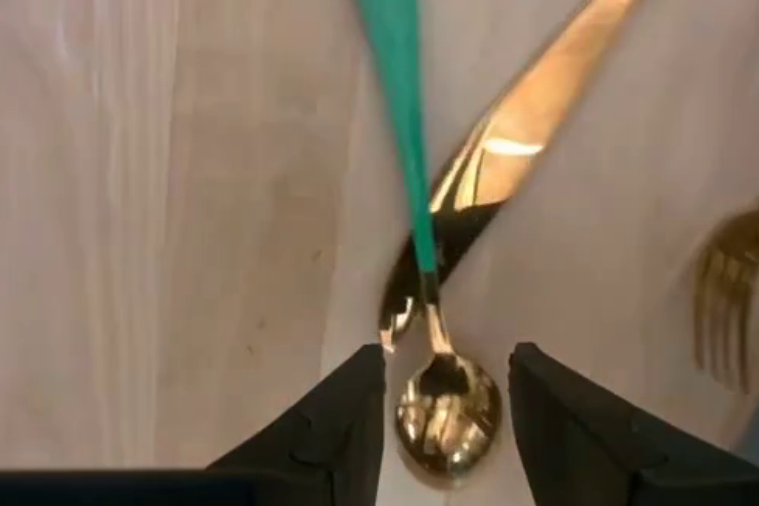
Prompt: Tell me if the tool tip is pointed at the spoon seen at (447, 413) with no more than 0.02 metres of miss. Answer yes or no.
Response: No

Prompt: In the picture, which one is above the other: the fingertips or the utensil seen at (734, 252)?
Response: The utensil seen at (734, 252)

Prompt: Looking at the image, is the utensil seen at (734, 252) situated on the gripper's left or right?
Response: right

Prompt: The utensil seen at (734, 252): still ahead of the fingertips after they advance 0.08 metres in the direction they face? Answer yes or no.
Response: No

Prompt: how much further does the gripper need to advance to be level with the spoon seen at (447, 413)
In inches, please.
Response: 1.2

